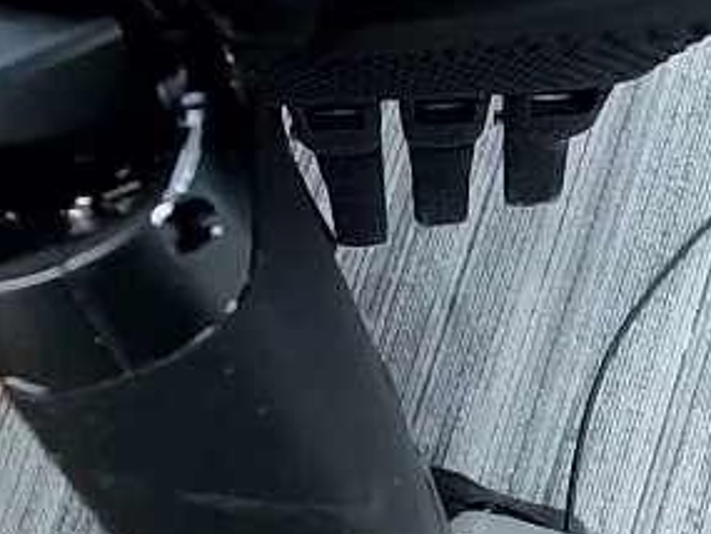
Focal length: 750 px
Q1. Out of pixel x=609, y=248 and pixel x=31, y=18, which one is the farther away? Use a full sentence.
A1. Checking pixel x=609, y=248 against pixel x=31, y=18, the farther from the camera turns out to be pixel x=609, y=248.

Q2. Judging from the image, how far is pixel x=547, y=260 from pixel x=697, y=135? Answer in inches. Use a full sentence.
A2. Pixel x=697, y=135 lies at a distance from pixel x=547, y=260 of about 6.0 inches.

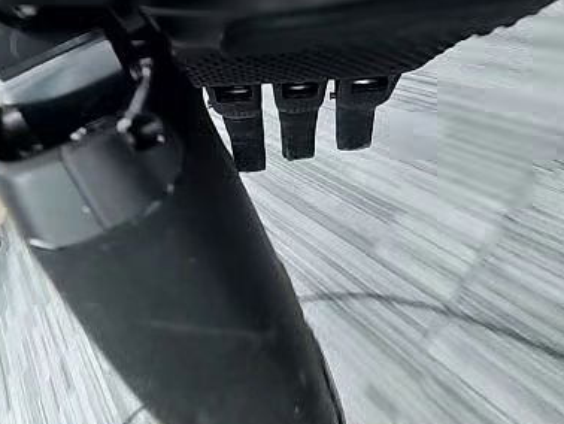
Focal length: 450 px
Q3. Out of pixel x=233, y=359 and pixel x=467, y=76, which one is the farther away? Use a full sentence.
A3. Checking pixel x=233, y=359 against pixel x=467, y=76, the farther from the camera turns out to be pixel x=467, y=76.

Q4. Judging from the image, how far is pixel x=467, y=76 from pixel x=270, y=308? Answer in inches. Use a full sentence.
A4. Pixel x=270, y=308 lies at a distance from pixel x=467, y=76 of about 32.9 inches.

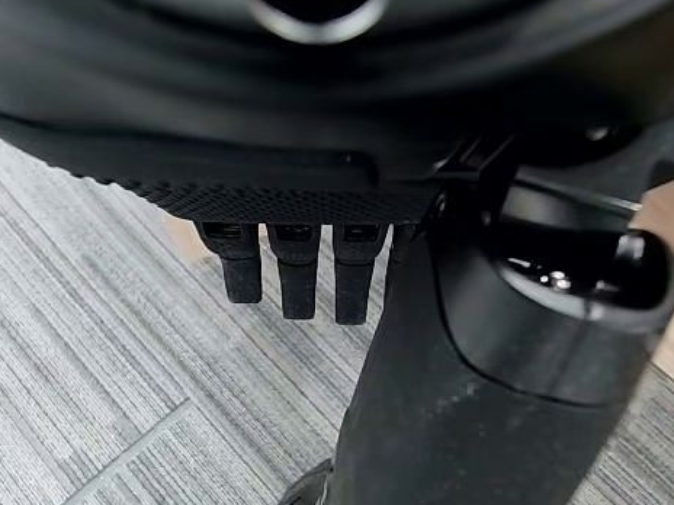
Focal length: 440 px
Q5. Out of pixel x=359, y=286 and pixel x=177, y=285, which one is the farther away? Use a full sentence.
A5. Checking pixel x=359, y=286 against pixel x=177, y=285, the farther from the camera turns out to be pixel x=177, y=285.

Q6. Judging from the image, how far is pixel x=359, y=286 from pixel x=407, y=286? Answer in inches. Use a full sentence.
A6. Pixel x=407, y=286 lies at a distance from pixel x=359, y=286 of about 3.2 inches.

